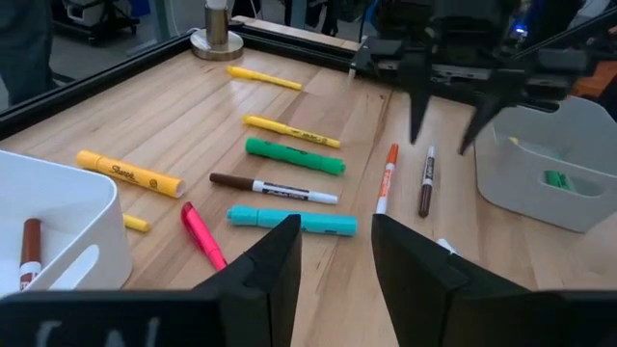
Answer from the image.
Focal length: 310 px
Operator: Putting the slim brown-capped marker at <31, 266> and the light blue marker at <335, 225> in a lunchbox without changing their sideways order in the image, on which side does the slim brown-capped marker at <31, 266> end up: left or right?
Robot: left
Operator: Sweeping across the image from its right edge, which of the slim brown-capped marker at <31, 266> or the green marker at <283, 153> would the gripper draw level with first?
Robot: the green marker
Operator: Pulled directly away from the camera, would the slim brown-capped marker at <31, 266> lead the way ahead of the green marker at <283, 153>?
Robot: no
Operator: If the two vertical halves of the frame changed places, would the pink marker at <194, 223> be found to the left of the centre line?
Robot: no
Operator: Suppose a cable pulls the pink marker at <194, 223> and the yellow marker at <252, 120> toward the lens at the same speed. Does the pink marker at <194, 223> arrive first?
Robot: yes
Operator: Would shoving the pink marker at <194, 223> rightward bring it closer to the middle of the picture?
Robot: yes
